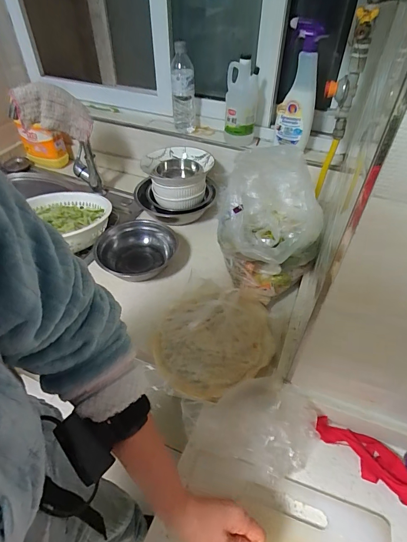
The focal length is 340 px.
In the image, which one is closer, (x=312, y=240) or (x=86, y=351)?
(x=86, y=351)

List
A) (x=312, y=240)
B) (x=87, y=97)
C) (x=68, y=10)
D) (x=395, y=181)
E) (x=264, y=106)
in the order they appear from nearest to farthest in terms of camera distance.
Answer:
(x=395, y=181), (x=312, y=240), (x=264, y=106), (x=68, y=10), (x=87, y=97)

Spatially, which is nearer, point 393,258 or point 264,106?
point 393,258

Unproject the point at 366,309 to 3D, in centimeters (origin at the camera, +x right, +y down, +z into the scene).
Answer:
(20.3, 4.8, 42.0)

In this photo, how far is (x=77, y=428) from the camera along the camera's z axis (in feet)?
1.169

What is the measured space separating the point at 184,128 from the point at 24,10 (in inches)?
25.10

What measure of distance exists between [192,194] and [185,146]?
0.633 feet

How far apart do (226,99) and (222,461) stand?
0.898 metres

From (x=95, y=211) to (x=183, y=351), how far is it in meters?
0.554

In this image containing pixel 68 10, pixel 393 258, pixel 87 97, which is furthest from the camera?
pixel 87 97

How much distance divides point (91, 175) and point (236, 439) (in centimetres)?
85.8

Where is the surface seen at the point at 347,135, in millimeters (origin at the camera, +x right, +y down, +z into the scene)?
(370, -348, 860)

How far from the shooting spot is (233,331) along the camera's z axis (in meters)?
0.662

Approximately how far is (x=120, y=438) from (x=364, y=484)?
1.304 ft

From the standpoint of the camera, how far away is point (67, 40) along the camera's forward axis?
1.070 metres

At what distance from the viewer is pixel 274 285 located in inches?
28.42

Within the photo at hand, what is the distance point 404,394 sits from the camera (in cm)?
49.6

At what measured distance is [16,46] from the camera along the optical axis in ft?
3.691

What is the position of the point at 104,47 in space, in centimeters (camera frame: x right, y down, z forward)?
(-30.3, -68.3, 102.6)

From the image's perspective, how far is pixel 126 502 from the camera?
0.802 m

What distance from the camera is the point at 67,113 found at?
86.5cm

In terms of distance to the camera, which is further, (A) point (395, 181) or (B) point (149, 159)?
(B) point (149, 159)

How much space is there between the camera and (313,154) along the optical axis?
974 millimetres
